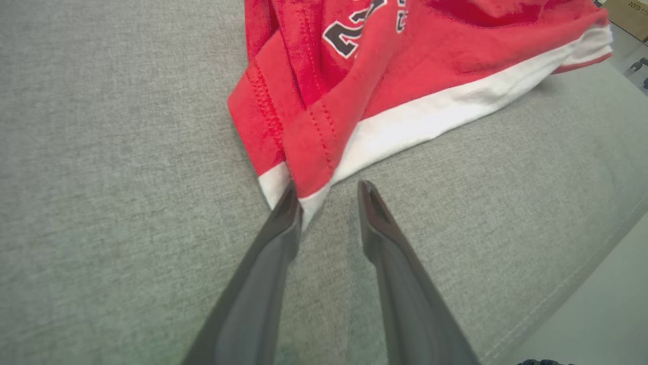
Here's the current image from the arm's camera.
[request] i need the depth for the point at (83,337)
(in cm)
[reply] Estimated at 6.9 cm.
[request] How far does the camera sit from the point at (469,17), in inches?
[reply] Somewhere near 6.2 in.
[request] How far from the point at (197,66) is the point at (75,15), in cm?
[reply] About 7.6 cm, straight-line.
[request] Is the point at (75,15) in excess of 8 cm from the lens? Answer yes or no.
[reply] Yes.
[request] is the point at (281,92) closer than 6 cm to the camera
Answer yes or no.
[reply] No.
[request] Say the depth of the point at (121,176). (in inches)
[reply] Estimated at 3.5 in.
